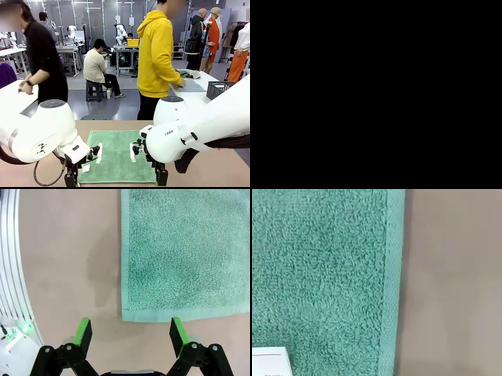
Input: Estimate the real-world distance between the white tag at (261, 371) and the spot at (298, 233).
Output: Approximately 0.074 m
Input: Given 0.07 m, is the white tag at (261, 371) nearer the camera than that? Return a boolean.
Output: False
Input: I'm wondering how far the spot at (403, 243) is from the spot at (347, 191).
Output: Approximately 0.035 m
Input: What's the camera depth reading for the spot at (385, 349)?
Output: Approximately 0.157 m
Input: Range to the spot at (253, 224)?
Output: Approximately 0.151 m
Input: Estimate how far from the lens the spot at (403, 243) is.
Output: Approximately 0.150 m
Input: depth of the spot at (298, 233)
Output: Approximately 0.150 m
Input: What's the straight distance from the spot at (253, 224) over to the spot at (289, 224)?
Output: Approximately 0.019 m
